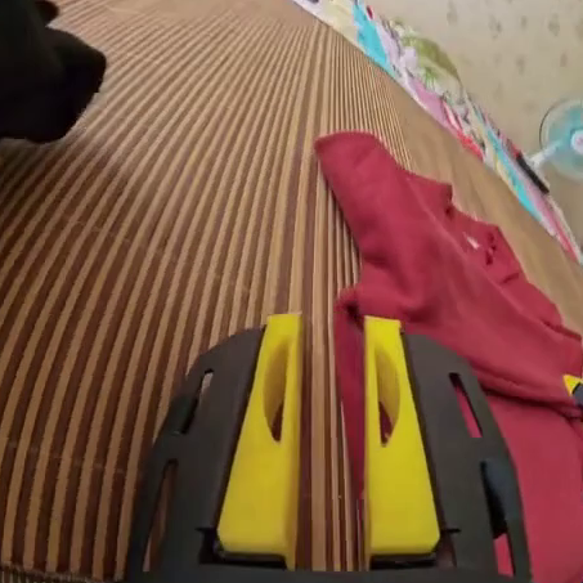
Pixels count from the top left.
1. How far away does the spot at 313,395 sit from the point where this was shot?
22.2 centimeters
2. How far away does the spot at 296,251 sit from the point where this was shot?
28.5 centimeters
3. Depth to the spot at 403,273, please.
28.1 centimeters
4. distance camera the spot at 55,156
20.5 centimeters
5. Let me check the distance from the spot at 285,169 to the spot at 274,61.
25.4 centimeters
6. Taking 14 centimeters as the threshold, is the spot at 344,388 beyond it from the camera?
Yes
